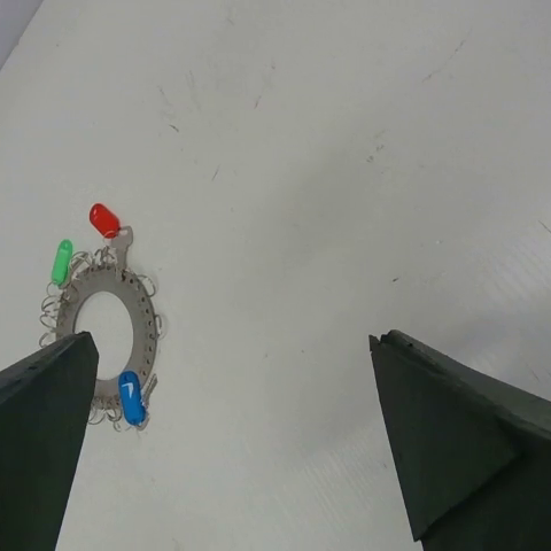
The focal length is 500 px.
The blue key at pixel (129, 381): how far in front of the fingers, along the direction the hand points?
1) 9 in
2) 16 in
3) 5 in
3
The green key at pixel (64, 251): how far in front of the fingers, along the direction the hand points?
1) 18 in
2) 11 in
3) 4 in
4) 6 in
2
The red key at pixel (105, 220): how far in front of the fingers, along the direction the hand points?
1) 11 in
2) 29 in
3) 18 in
1
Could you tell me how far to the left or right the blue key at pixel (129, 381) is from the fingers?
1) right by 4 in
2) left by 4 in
2
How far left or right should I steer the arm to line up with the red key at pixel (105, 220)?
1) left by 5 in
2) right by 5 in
1
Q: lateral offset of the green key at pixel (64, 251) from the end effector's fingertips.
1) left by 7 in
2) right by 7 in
1
